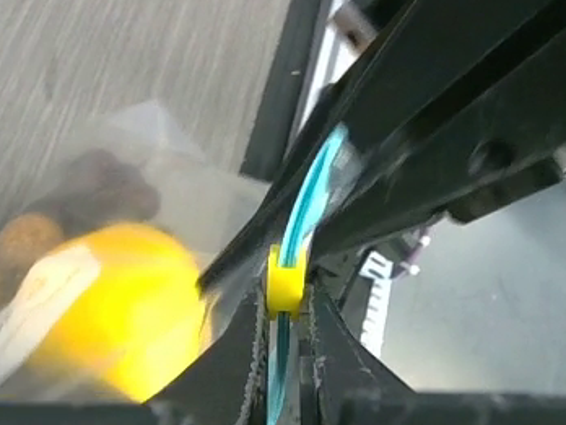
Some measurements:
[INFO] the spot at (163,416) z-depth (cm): 3.6
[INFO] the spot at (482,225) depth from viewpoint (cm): 66.0
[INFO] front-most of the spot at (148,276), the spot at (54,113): spot at (148,276)
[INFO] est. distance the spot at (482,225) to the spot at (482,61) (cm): 55.1
